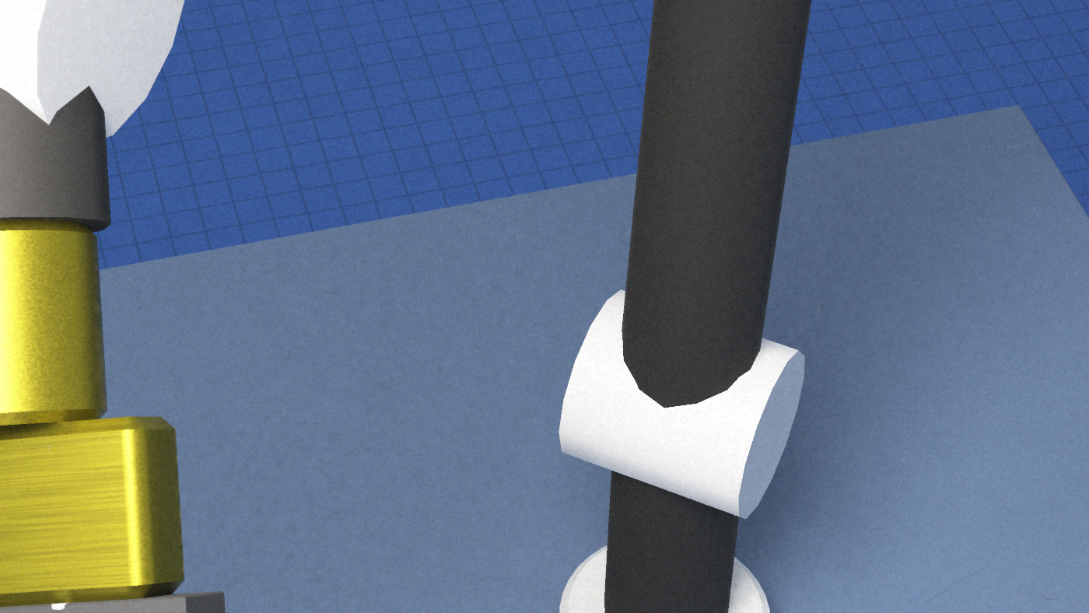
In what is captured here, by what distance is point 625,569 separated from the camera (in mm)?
1110

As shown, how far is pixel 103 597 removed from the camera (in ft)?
2.086

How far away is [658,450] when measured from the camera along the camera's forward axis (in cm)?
103.1

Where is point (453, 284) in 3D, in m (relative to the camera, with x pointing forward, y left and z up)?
(1.357, 0.049, 0.012)

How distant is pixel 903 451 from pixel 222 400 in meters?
0.348

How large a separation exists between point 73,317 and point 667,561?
0.491 m

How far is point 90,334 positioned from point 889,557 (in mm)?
656

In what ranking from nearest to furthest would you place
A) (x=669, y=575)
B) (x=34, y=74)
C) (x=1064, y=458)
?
(x=34, y=74)
(x=669, y=575)
(x=1064, y=458)

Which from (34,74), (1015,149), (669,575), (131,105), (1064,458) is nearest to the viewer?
(34,74)

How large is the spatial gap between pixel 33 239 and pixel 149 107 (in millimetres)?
2021

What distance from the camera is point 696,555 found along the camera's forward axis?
109.1 cm

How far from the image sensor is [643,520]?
1.078 meters

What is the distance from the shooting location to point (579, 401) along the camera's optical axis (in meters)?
1.037

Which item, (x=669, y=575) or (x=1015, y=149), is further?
(x=1015, y=149)

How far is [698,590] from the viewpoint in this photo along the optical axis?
110.9 cm

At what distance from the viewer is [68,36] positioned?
25.08 inches

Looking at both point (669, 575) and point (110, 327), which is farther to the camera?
point (110, 327)

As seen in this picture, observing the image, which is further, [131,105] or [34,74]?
[131,105]

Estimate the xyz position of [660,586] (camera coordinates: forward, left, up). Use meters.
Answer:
(1.105, -0.051, -0.123)

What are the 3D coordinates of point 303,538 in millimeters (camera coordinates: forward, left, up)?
(1233, 117, -113)

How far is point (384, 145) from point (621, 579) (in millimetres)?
1520

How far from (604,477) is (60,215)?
2.133 ft

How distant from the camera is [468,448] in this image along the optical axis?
4.184 feet
